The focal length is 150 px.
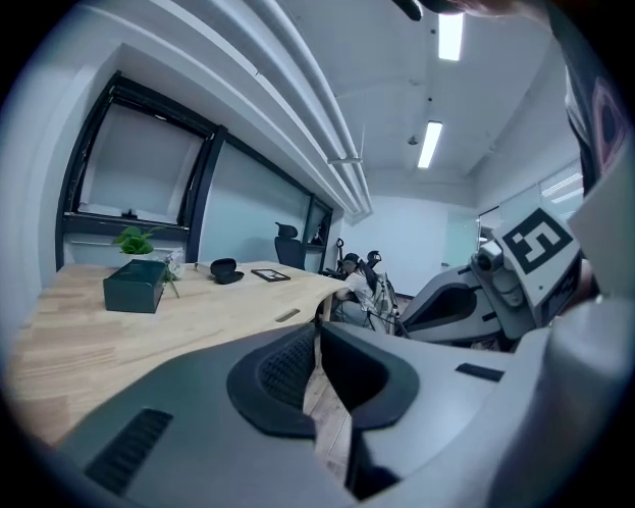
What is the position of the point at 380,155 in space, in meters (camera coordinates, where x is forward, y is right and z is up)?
(3.047, 1.478, 2.296)

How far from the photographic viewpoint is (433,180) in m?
3.229

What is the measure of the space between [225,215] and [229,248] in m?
0.318

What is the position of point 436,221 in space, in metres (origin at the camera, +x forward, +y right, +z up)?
(3.235, 3.000, 0.797)

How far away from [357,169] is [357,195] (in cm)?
100.8

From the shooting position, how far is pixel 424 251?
10.979ft

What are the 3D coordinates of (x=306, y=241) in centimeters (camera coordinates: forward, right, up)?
(262.3, -19.4, 22.1)

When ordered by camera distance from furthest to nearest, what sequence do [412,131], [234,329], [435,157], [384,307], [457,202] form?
[457,202], [435,157], [412,131], [384,307], [234,329]

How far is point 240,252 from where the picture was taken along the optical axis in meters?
1.497

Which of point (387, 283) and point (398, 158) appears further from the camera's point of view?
point (398, 158)

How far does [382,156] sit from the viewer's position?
10.089ft

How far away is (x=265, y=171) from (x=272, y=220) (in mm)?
596

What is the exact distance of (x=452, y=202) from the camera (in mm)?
3067

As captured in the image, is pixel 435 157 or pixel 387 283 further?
pixel 435 157

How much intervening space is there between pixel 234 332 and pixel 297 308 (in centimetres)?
24.4

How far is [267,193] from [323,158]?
830 mm

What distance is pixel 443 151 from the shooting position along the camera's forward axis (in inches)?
93.02

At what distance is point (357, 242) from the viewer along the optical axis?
12.982 feet

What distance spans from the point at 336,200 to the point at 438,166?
9.764ft

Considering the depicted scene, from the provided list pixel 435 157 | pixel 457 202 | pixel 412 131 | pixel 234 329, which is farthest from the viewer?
pixel 457 202

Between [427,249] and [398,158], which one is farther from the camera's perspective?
[427,249]

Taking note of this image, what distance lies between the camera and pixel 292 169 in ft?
5.592

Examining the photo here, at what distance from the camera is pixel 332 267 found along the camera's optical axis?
3483mm
